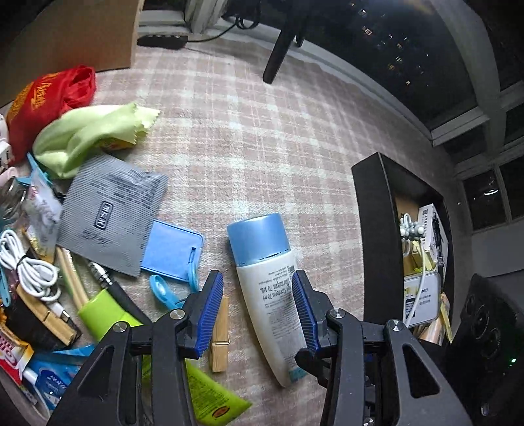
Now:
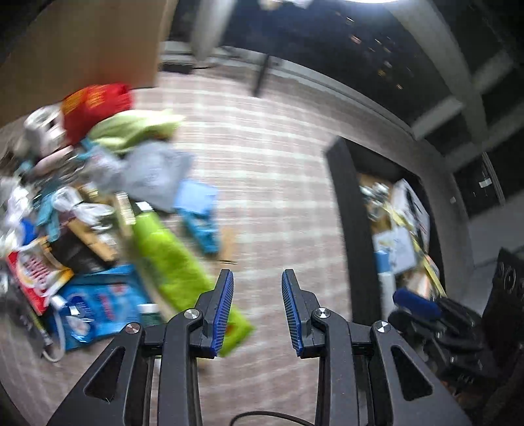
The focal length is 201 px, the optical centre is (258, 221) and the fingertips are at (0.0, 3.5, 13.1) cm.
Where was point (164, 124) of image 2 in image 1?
[124, 128]
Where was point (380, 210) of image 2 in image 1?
[408, 246]
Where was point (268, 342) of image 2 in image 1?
[266, 413]
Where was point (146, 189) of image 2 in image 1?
[95, 244]
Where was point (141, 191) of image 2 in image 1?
[89, 248]
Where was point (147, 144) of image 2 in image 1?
[99, 162]
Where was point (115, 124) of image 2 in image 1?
[59, 132]
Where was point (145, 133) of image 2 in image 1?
[96, 143]
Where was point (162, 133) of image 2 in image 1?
[123, 141]
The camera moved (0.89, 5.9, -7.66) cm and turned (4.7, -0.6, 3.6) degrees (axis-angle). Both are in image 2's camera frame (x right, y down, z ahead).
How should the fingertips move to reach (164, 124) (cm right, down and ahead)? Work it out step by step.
Same point in image 1: (124, 128)
Lens distortion: too large to triangulate
Depth by eye: about 18.4 cm
Right of the camera: about -10.3 cm
Down from the camera: about -10.6 cm
From the fingertips = (right, down, depth) - fingertips = (-10.3, -10.6, 18.4) - (0.0, 3.5, 13.1) = (-10.3, -14.1, 5.3) cm
Is that point where the fingertips would close? no
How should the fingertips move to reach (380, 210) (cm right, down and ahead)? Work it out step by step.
Same point in image 1: (408, 246)
Lens distortion: too large to triangulate
Depth by eye: about 29.2 cm
Right of the camera: about 20.4 cm
Down from the camera: about -1.9 cm
From the fingertips = (right, down, depth) - fingertips = (20.4, -1.9, 29.2) - (0.0, 3.5, 13.1) = (20.4, -5.4, 16.1) cm
Is that point where the fingertips would close? no
